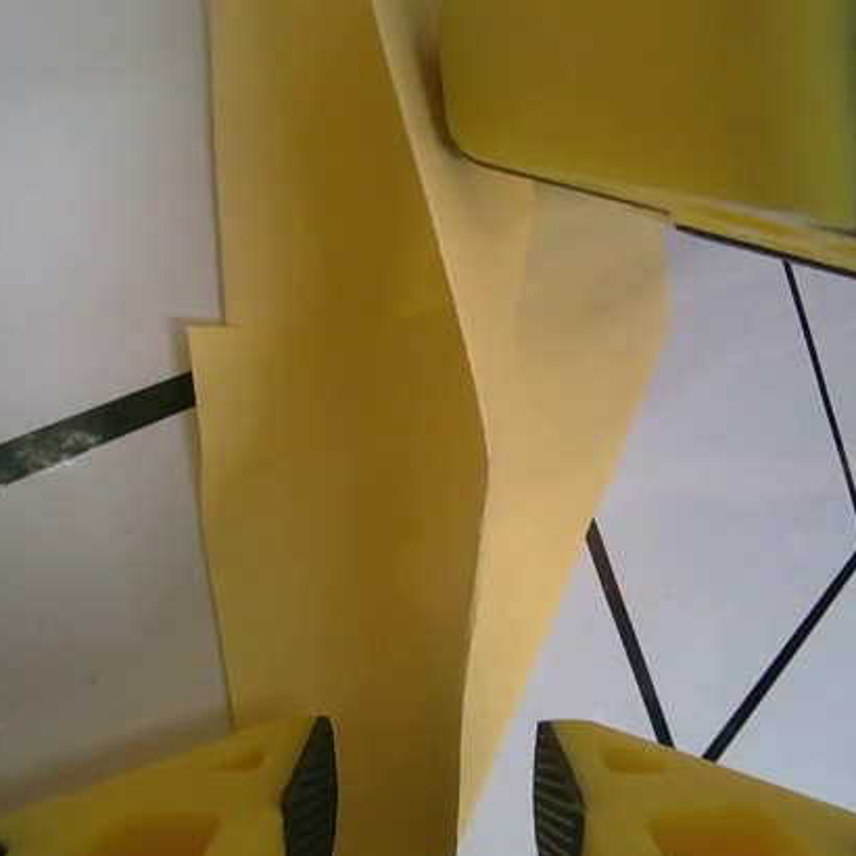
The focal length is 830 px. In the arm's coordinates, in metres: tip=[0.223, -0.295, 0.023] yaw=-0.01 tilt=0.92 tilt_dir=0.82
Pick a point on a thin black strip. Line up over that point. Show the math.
Thin black strip: at (600, 556)
Where the gripper would land: (370, 743)
Offset right in the picture ≈ 0.051 m
Offset up in the picture ≈ 0.025 m
Picture right, in the arm's axes = (cos(yaw), sin(yaw)) = (cos(-0.01), sin(-0.01)) = (1.000, -0.010)
Picture up, in the arm's axes = (-sin(yaw), cos(yaw)) = (0.010, 1.000)
Move = offset right × picture right + offset up × picture up = 0.051 × (1.000, -0.010) + 0.025 × (0.010, 1.000) = (0.051, 0.024) m
Goal = tip + move = (0.223, -0.295) + (0.051, 0.024) = (0.274, -0.271) m
Length of the move = √(0.051² + 0.024²) = 0.056 m
Already lined up (within 0.02 m)? 0.056 ≥ 0.02, so no
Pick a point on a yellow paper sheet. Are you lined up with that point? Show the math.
Yellow paper sheet: at (418, 378)
Where the gripper would land: (370, 743)
Offset right in the picture ≈ 0.004 m
Offset up in the picture ≈ 0.046 m
Picture right, in the arm's axes = (cos(yaw), sin(yaw)) = (cos(-0.01), sin(-0.01)) = (1.000, -0.010)
Picture up, in the arm's axes = (-sin(yaw), cos(yaw)) = (0.010, 1.000)
Move = offset right × picture right + offset up × picture up = 0.004 × (1.000, -0.010) + 0.046 × (0.010, 1.000) = (0.004, 0.046) m
Goal = tip + move = (0.223, -0.295) + (0.004, 0.046) = (0.227, -0.249) m
Length of the move = √(0.004² + 0.046²) = 0.046 m
Lined up (within 0.02 m)? 0.046 ≥ 0.02, so no
